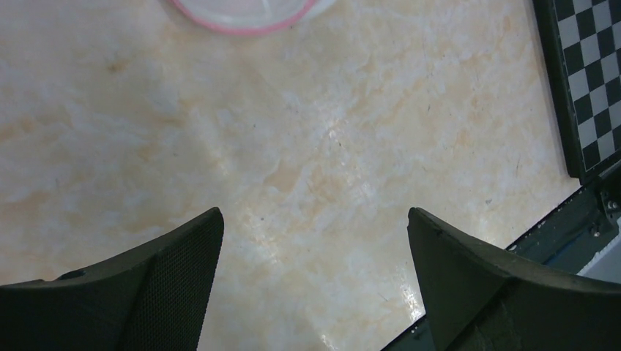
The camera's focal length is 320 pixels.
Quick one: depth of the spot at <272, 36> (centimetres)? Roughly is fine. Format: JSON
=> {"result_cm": 30}
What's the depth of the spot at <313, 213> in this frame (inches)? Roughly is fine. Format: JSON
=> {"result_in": 13}
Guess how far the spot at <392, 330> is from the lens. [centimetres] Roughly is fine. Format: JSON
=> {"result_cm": 38}
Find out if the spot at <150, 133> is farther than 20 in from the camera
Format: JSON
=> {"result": false}
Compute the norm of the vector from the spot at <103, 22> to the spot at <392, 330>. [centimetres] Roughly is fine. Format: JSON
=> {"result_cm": 43}
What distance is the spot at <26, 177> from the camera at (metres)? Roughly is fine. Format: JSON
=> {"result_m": 0.24}
